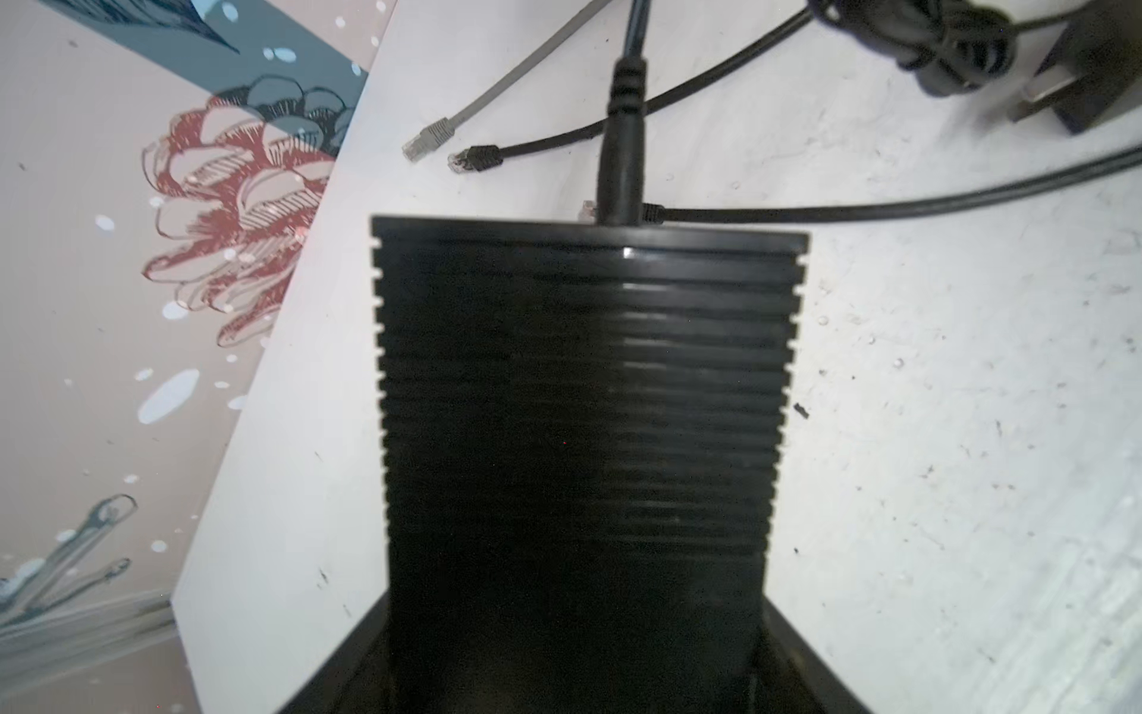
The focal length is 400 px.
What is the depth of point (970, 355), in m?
0.143
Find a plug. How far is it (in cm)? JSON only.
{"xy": [620, 161], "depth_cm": 6.6}
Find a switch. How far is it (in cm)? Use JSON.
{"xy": [580, 402], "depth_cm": 6.3}
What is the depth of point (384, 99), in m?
0.355
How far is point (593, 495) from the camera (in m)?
0.065
